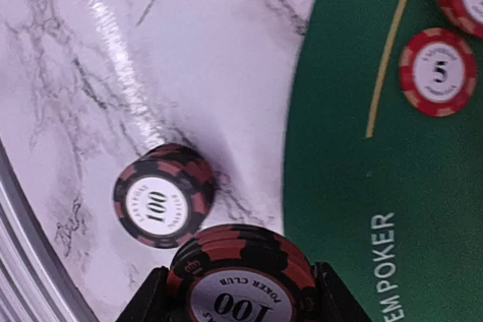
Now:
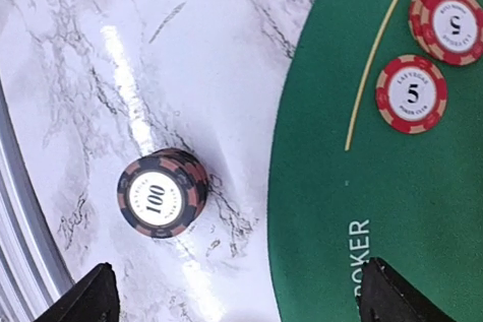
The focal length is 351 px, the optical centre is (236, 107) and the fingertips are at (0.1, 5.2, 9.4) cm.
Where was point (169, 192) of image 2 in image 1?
[171, 199]
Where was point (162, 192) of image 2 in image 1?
[163, 199]
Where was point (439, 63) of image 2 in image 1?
[469, 37]
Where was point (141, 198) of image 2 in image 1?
[141, 206]
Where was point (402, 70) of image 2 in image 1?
[427, 46]
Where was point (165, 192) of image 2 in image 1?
[167, 199]
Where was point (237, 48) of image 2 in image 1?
[239, 26]
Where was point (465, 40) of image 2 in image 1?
out of view
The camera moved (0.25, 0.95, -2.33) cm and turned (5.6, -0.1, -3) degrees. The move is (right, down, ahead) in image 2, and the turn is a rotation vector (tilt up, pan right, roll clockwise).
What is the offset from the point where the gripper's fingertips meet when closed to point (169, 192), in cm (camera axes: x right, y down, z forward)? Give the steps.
Match in image 1: (171, 199)
Lens distortion: small
Without the rotation = (171, 199) rotated by (-5.6, 0.1, 3) degrees = (164, 233)
Shift in y = 233 - 192 = 41 px
Pixels from centre = 233 - 107 = 126 px
Depth = (focal length * move down - pixels from centre * move ahead) / shift = (351 * 0.95 - 126 * (-2.33)) / 41 = (333.45 - (-293.58)) / 41 = 627.03 / 41 = 15.3 cm
Right of the camera ≈ -3.0 cm
Down from the camera ≈ 3.9 cm
Offset = (right, down, depth) - fingertips = (-3.0, 3.9, 15.3) - (0.1, 5.2, 9.4) = (-3.1, -1.3, 5.9) cm
Is that point where the fingertips would close? no
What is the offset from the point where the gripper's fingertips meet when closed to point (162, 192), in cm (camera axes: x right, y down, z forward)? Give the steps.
Match in image 1: (163, 199)
Lens distortion: small
Without the rotation = (163, 199) rotated by (-5.6, 0.1, 3) degrees = (156, 233)
Shift in y = 233 - 192 = 41 px
Pixels from centre = 233 - 107 = 126 px
Depth = (focal length * move down - pixels from centre * move ahead) / shift = (351 * 0.95 - 126 * (-2.33)) / 41 = (333.45 - (-293.58)) / 41 = 627.03 / 41 = 15.3 cm
Right of the camera ≈ -3.4 cm
Down from the camera ≈ 3.9 cm
Offset = (right, down, depth) - fingertips = (-3.4, 3.9, 15.3) - (0.1, 5.2, 9.4) = (-3.5, -1.3, 5.9) cm
Is that point where the fingertips would close? no
